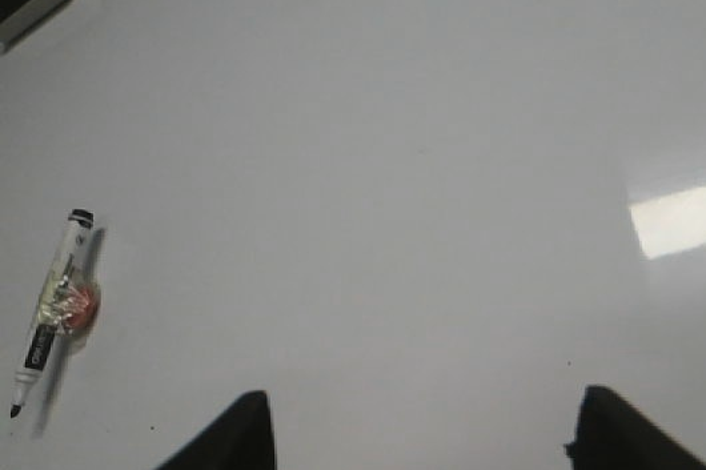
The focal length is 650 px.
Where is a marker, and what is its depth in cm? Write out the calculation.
Position in the image: (45, 325)
Edge pixels: (21, 410), (83, 209)
Size in pixels = √((83 − 21)² + (410 − 209)²) = 210 px
True size ≈ 14.7 cm
Depth = focal length × true size / size in pixels = 650 × 14.7 / 210 = 45.5 cm
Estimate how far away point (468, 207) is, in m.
0.315
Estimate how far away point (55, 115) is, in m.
0.562
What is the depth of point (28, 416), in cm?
45.3
